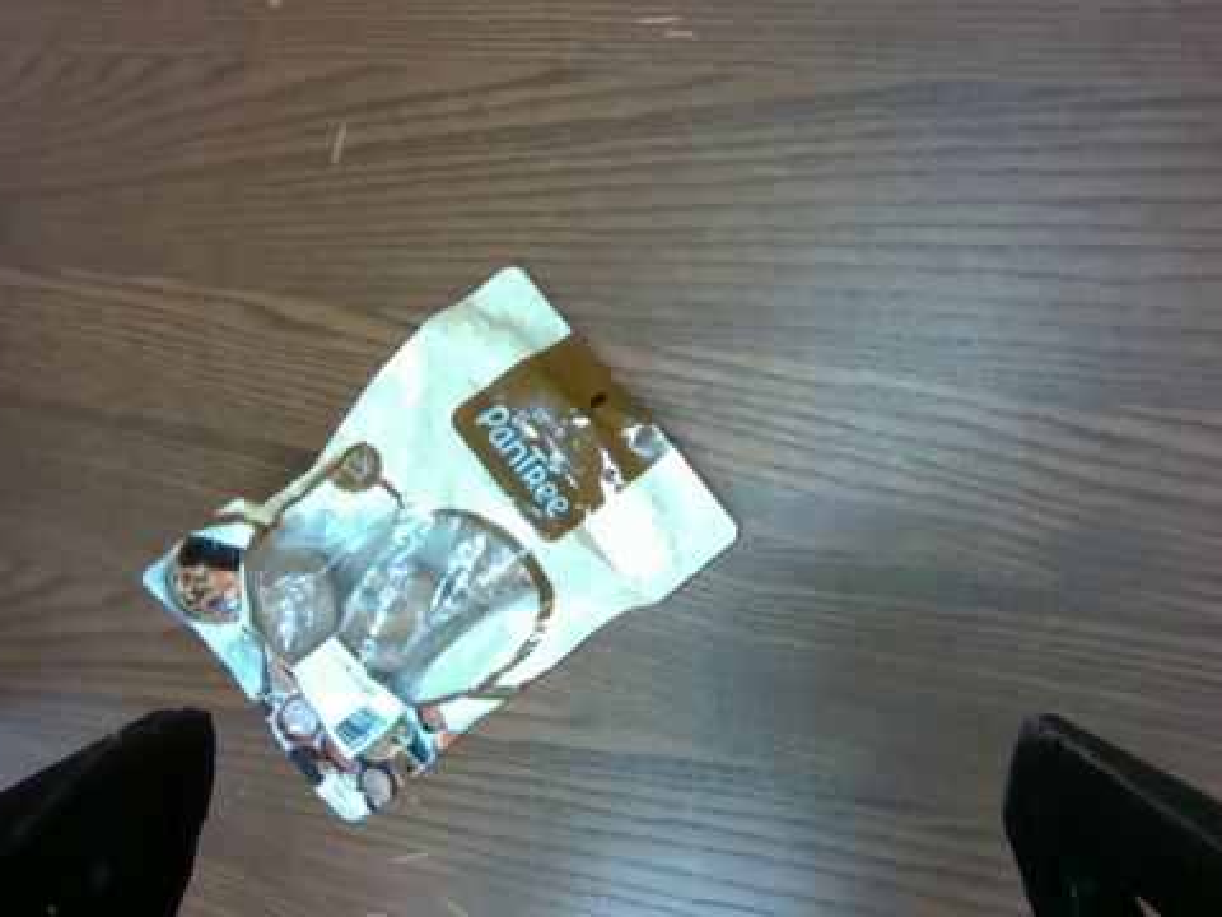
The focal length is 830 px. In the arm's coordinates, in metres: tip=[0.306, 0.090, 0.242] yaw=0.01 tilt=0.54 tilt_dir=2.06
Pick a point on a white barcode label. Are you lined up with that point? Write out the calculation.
White barcode label: pixel (360, 709)
Where the gripper would land: (770, 566)
Gap right in the picture: about -0.179 m
Gap up in the picture: about -0.067 m
Picture right, in the arm's axes = (cos(yaw), sin(yaw)) = (cos(0.01), sin(0.01)) = (1.000, 0.010)
Picture up, in the arm's axes = (-sin(yaw), cos(yaw)) = (-0.010, 1.000)
Move = gap right * picture right + gap up * picture up = -0.179 * (1.000, 0.010) + (-0.067) * (-0.010, 1.000) = (-0.178, -0.069) m
Goal = tip + move = (0.306, 0.090) + (-0.178, -0.069) = (0.128, 0.021) m
Length of the move = sqrt((-0.178)^2 + (-0.069)^2) = 0.191 m
Lined up (within 0.02 m)? 0.191 >= 0.02, so no
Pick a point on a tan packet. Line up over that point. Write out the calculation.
Tan packet: pixel (500, 513)
Where the gripper would land: (770, 566)
Gap right in the picture: about -0.109 m
Gap up in the picture: about 0.021 m
Picture right, in the arm's axes = (cos(yaw), sin(yaw)) = (cos(0.01), sin(0.01)) = (1.000, 0.010)
Picture up, in the arm's axes = (-sin(yaw), cos(yaw)) = (-0.010, 1.000)
Move = gap right * picture right + gap up * picture up = -0.109 * (1.000, 0.010) + 0.021 * (-0.010, 1.000) = (-0.109, 0.020) m
Goal = tip + move = (0.306, 0.090) + (-0.109, 0.020) = (0.197, 0.110) m
Length of the move = sqrt((-0.109)^2 + 0.020^2) = 0.111 m
Lined up already (within 0.02 m)? 0.111 >= 0.02, so no
